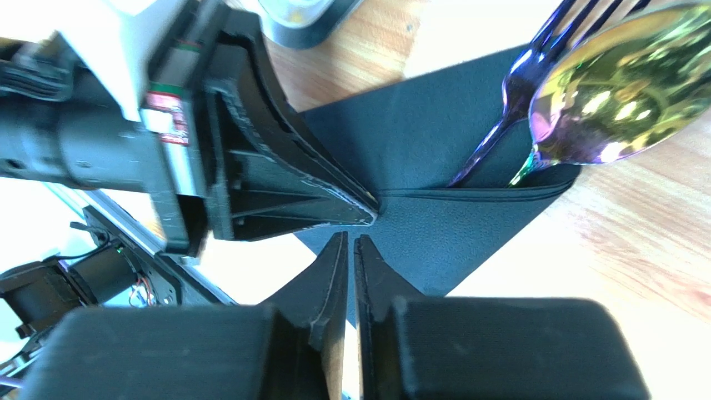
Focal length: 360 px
**Question:** Judging from the image, how far is the small red-and-green sticker near [164, 108] from the fork near [517, 88] in mm? Spell it out.
**Answer:** One hundred thirty millimetres.

**Question:** Which sits in front relative to the camera, the fork near [517, 88] or the small red-and-green sticker near [164, 108]?
**Answer:** The small red-and-green sticker.

**Question:** From pixel [685, 298], how far is pixel [500, 48] in mm? Spell it out.
**Answer:** One hundred twenty-seven millimetres.

**Question:** In this picture, how far from the camera is pixel [631, 163] in mm? Spell it out.
**Answer:** One hundred thirty-five millimetres.

**Question:** Distance of pixel [210, 257] from the lens in mm? Spell it out.
**Answer:** Three hundred sixty-nine millimetres.

**Question:** Quick one: pixel [215, 140] nearer the lens than pixel [497, 196]?
**Answer:** Yes.

**Question:** For this image, is pixel [685, 298] less than 400 millimetres away from the camera?
**Answer:** Yes.

